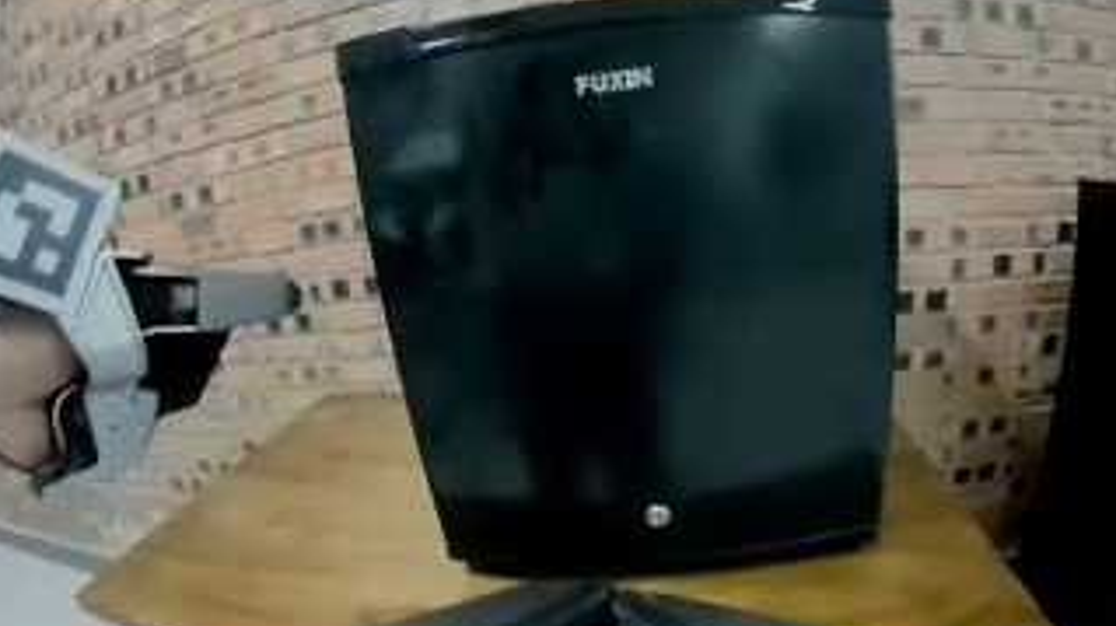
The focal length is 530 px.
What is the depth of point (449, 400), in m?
0.426
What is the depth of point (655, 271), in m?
0.381
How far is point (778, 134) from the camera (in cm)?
35.1
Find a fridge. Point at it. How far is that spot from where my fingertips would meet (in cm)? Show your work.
Where the fingertips would meet: at (583, 569), depth ~ 10.7 cm
Fridge: at (631, 288), depth ~ 38.5 cm
Ahead = object depth - fingertip depth = 38.5 - 10.7 = 27.8 cm
Right of the fingertips ~ 1.8 cm
Down from the fingertips ~ -7.7 cm
Distance = sqrt(ahead**2 + right**2 + down**2) = sqrt(27.8**2 + 1.8**2 + (-7.7)**2) = 28.9 cm
